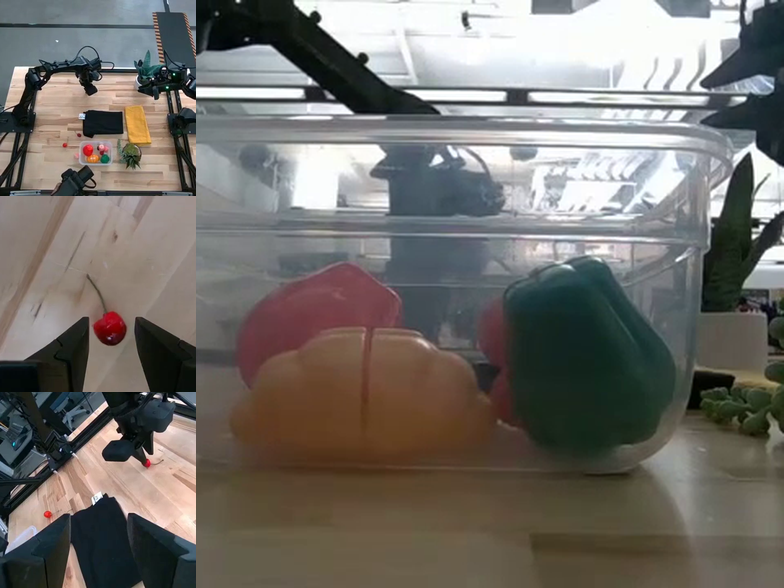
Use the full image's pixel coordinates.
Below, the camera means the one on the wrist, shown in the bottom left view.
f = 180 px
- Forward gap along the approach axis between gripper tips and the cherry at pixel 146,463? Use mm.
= 349
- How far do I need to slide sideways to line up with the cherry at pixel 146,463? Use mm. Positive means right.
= 147
